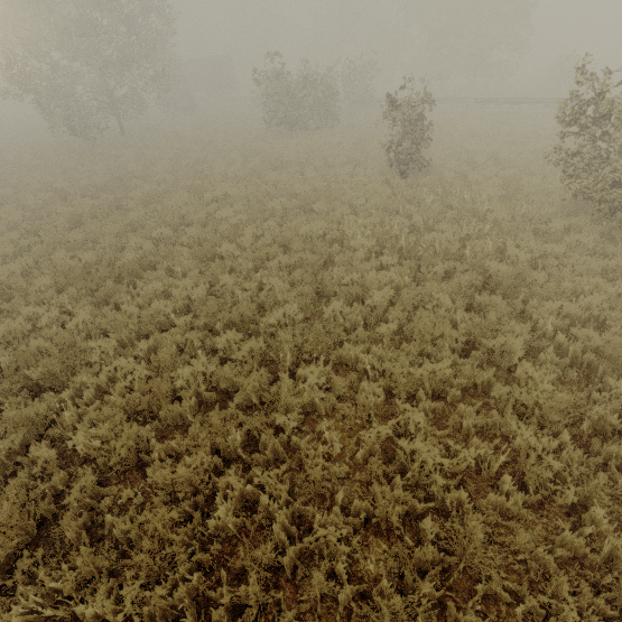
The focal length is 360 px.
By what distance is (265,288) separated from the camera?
8085 mm

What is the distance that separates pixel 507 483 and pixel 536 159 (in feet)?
48.5

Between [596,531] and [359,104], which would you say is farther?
[359,104]

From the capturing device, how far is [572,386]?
18.4ft

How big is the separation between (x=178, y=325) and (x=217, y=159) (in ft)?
48.4

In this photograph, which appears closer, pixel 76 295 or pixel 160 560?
pixel 160 560

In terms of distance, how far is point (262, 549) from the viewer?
3847 millimetres

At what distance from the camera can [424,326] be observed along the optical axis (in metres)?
6.13

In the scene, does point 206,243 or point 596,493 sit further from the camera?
point 206,243

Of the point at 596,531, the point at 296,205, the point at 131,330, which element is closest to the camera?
the point at 596,531

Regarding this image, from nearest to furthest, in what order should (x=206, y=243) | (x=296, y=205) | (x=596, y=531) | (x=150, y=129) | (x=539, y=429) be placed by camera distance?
1. (x=596, y=531)
2. (x=539, y=429)
3. (x=206, y=243)
4. (x=296, y=205)
5. (x=150, y=129)

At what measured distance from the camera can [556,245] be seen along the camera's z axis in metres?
8.19

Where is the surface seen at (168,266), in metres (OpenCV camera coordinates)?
(-3.80, -1.22, 9.52)

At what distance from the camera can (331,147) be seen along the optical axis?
19.1 metres

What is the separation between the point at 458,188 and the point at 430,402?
8522 mm

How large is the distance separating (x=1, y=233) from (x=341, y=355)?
509 inches

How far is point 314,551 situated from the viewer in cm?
408

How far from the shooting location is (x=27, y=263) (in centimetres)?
1026

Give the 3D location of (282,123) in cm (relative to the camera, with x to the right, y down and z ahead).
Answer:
(-200, -1332, 2489)

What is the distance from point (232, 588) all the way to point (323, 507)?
50.4 inches

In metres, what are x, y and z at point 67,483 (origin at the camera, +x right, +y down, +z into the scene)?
(-3.30, 2.33, 4.96)
